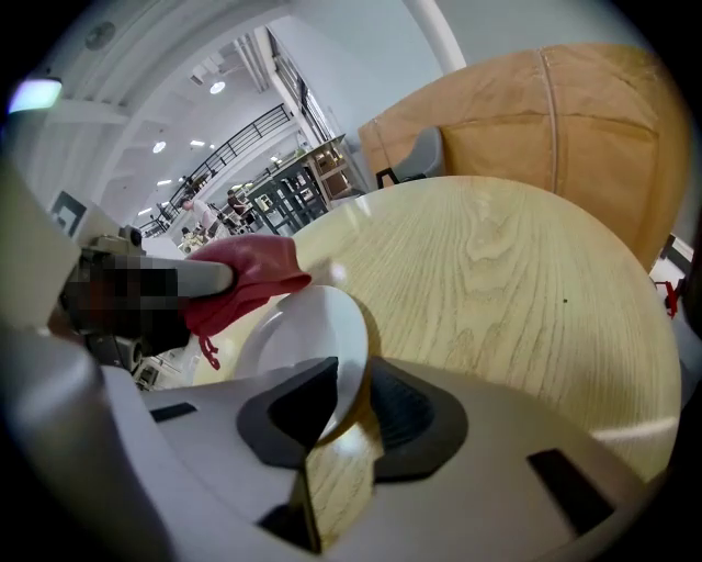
Query: In this picture, how far from the camera is the tilted round white plate seen at (297, 351)?
Result: 0.146 meters
Query: Under 0.2 meters from the camera, point (226, 312)? Reply YES or NO.
Result: YES
Query: Let me know the depth of point (461, 138).
Result: 0.546 meters
Query: Depth estimate for point (242, 301), please.
Result: 0.133 meters
